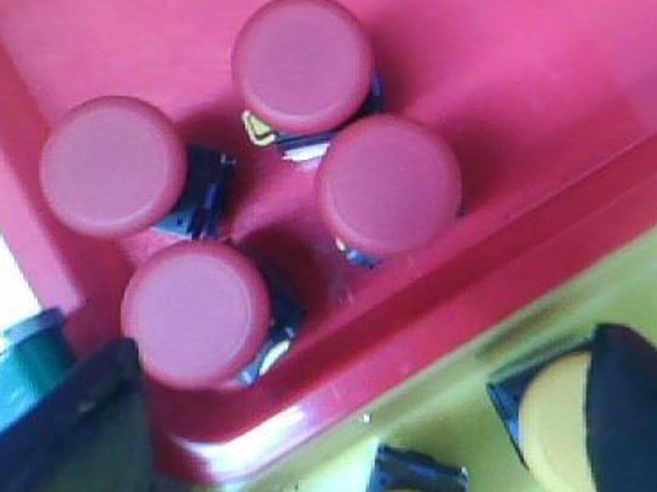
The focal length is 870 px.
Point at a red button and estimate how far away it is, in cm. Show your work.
Location: (114, 158)
Edge pixels: (47, 199), (177, 134)
Size in the image = sqrt((177 - 47)^2 + (199 - 134)^2) = 145 px
Actual size ≈ 3.8 cm
Distance from the camera = focal length * actual size / size in the image = 870 * 3.8 / 145 = 22.8 cm
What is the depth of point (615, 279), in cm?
29.4
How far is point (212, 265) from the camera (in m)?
0.224
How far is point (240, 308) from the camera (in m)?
0.223
